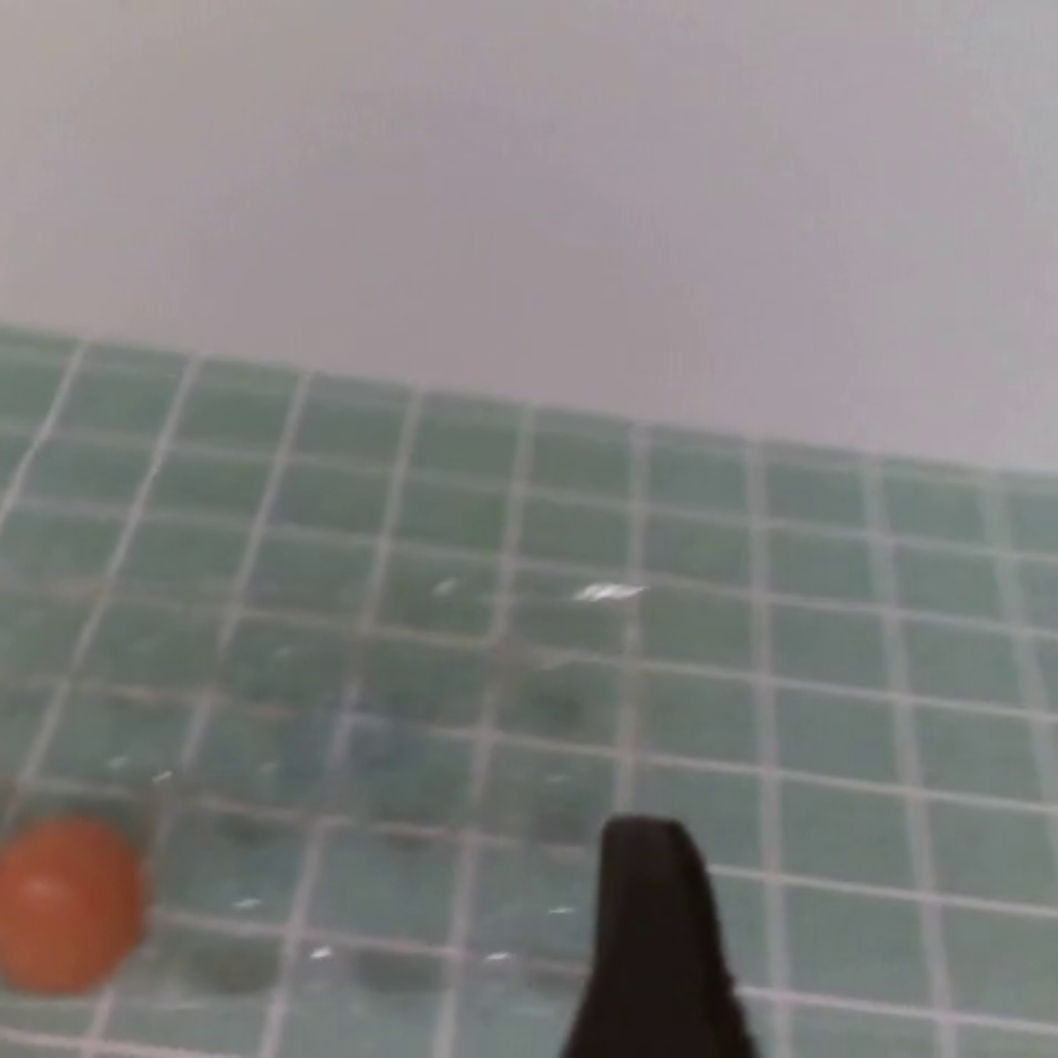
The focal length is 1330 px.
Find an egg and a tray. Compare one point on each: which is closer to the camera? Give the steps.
Egg: pixel (58, 900), depth ~ 35.0 cm
Tray: pixel (384, 730), depth ~ 43.3 cm
Comparison: 35.0 < 43.3
Closer: egg
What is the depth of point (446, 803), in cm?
41.8
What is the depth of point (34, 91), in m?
0.488
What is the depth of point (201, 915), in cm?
38.5
